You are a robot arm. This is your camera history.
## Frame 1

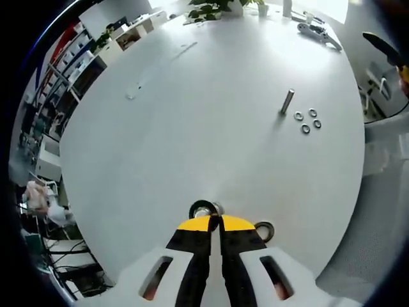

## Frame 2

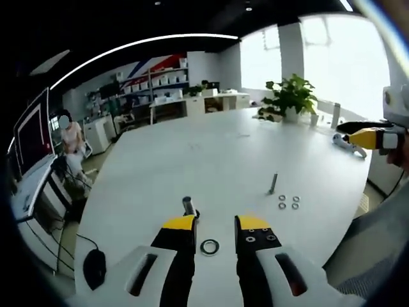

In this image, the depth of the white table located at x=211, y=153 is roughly 508 mm.
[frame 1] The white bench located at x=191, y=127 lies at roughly 232 mm from the camera.
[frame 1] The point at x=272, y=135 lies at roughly 205 mm from the camera.
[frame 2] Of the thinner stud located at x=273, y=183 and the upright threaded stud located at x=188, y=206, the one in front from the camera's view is the upright threaded stud.
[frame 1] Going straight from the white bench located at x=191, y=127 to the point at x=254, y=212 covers 171 mm.
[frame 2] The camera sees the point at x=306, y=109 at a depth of 771 mm.
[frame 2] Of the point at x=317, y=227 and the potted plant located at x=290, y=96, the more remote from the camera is the potted plant located at x=290, y=96.
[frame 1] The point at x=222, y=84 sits 254 mm from the camera.
